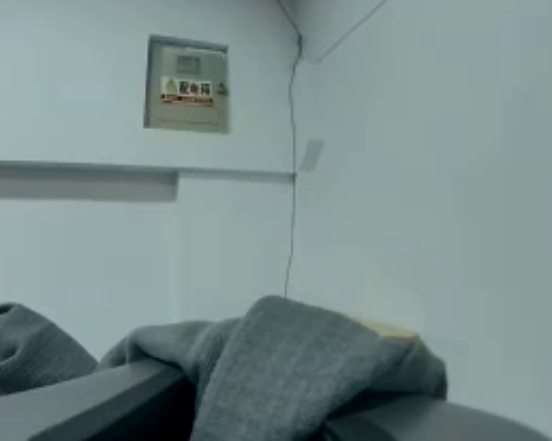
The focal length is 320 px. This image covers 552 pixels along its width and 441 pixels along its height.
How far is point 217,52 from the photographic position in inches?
63.43

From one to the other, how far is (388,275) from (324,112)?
2.903 ft

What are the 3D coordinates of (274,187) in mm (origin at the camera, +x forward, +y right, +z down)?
(1704, -4, -174)

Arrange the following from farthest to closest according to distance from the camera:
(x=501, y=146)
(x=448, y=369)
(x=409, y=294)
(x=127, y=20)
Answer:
(x=127, y=20)
(x=409, y=294)
(x=448, y=369)
(x=501, y=146)

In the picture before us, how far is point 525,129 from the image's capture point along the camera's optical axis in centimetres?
80.2

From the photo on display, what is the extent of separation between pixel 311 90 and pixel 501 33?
1050 mm

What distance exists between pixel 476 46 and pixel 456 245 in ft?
2.134

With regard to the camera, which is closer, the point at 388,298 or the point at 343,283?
the point at 388,298

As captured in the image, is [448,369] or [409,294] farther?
[409,294]

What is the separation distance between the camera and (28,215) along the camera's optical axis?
3.983ft

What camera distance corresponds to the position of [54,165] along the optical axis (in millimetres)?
1238

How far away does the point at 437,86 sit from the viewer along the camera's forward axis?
105.4cm

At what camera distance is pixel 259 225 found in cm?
164.5

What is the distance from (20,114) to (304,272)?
1598mm

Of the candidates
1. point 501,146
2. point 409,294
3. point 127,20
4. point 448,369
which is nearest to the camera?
point 501,146

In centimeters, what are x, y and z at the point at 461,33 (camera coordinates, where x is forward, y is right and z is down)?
(93.6, 64.6, -61.4)

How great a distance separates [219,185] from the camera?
1.569m

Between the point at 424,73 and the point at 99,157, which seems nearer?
the point at 424,73

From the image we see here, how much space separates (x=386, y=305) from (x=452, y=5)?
115.1 cm

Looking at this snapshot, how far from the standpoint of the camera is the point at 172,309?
148.6 cm

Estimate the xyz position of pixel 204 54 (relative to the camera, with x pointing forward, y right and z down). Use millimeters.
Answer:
(1577, -372, -898)

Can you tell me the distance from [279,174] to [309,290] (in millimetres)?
638

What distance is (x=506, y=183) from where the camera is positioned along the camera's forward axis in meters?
0.871
